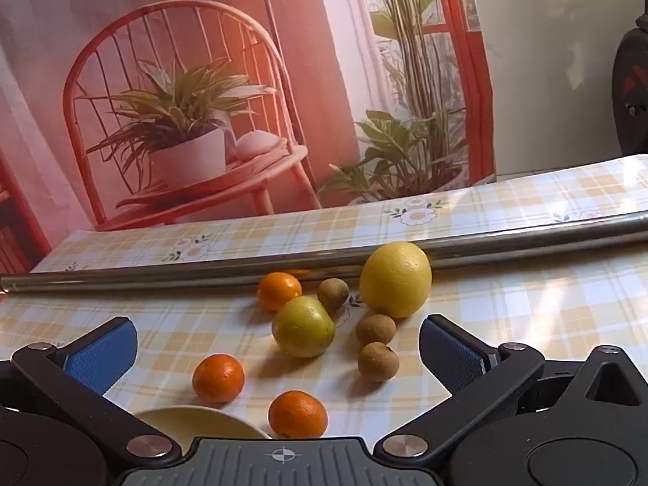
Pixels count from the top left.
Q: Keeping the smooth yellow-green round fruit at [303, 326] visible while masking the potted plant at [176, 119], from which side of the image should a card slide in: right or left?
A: left
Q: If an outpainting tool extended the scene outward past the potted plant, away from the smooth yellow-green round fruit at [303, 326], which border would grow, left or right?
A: left
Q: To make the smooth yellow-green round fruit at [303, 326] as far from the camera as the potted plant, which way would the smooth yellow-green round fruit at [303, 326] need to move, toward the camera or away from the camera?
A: away from the camera
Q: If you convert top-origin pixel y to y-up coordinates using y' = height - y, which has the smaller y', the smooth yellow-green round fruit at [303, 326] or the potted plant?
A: the smooth yellow-green round fruit
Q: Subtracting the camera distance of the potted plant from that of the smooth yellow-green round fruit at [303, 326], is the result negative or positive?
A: negative
